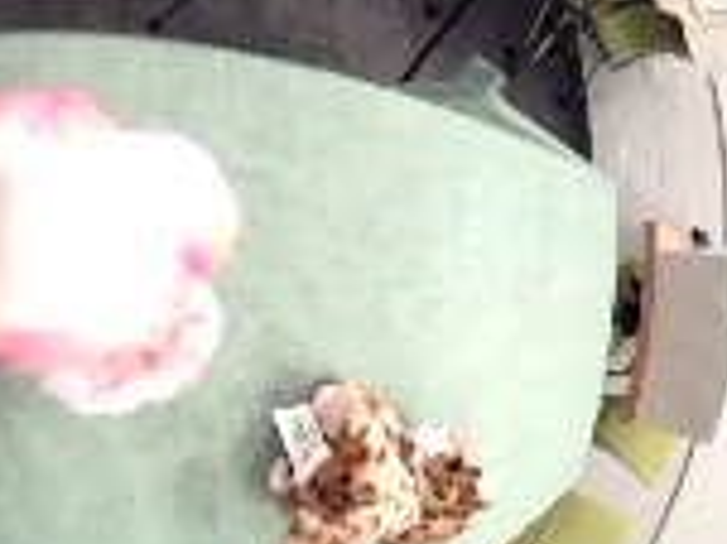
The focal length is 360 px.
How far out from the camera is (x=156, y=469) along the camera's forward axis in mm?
128

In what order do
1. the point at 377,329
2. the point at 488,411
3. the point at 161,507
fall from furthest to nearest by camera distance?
1. the point at 488,411
2. the point at 377,329
3. the point at 161,507

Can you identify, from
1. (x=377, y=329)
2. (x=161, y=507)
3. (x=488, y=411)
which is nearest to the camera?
(x=161, y=507)

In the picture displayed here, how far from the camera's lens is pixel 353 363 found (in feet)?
0.631

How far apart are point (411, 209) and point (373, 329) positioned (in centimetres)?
7.3

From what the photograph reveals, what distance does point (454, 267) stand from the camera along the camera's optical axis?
0.782 feet

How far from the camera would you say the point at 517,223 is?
28.4 centimetres

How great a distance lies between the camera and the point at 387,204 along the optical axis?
0.201m

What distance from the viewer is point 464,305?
0.247 meters

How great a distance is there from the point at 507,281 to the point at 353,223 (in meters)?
0.152

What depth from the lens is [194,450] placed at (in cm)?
14.0

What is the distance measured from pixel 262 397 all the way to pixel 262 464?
0.038 meters

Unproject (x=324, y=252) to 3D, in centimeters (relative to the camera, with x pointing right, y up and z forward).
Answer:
(-1.9, 1.0, 17.8)

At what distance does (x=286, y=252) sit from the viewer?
165mm

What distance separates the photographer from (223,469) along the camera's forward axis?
0.149 meters

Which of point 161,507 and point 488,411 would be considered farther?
point 488,411

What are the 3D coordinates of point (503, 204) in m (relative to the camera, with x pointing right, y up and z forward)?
(0.106, 0.052, 0.271)

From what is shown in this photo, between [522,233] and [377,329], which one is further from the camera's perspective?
[522,233]

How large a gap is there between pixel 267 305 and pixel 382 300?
68mm

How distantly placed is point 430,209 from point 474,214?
44 mm

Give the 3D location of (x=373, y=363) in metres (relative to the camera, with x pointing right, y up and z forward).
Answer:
(0.006, -0.051, 0.201)

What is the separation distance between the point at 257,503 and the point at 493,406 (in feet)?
0.672

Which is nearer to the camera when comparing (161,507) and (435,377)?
(161,507)
